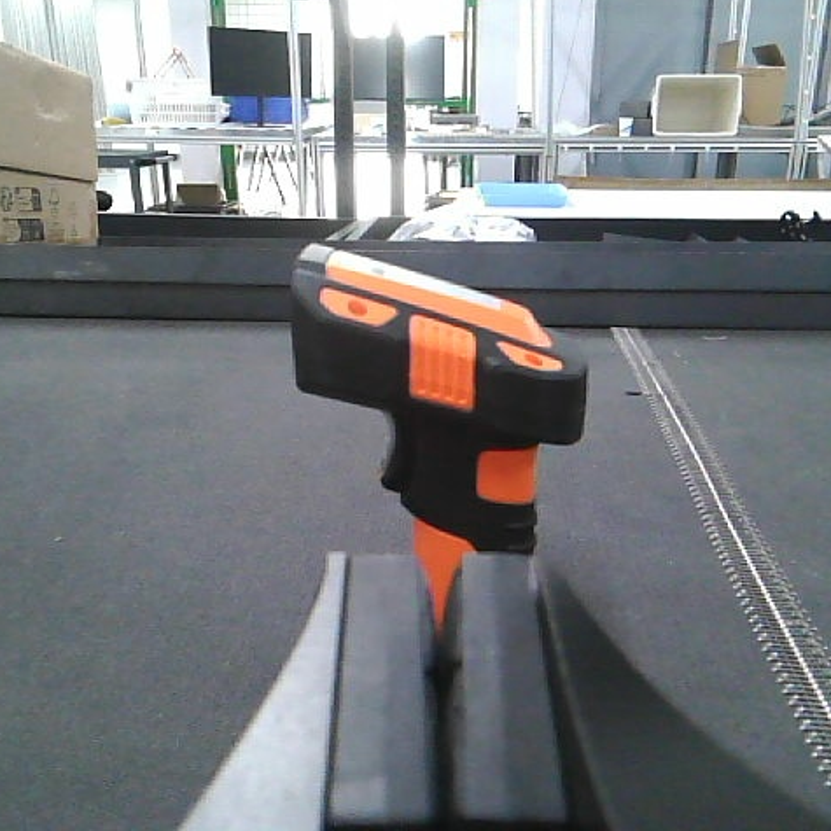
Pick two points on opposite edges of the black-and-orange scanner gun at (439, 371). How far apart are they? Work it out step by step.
Physical span: about 11.0 cm
Edges: (373, 259), (534, 530)
Apparent span = sqrt((534 - 373)^2 + (530 - 259)^2) = 315 px
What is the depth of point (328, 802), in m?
0.074
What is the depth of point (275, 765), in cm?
7.8
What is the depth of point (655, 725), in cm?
8.0
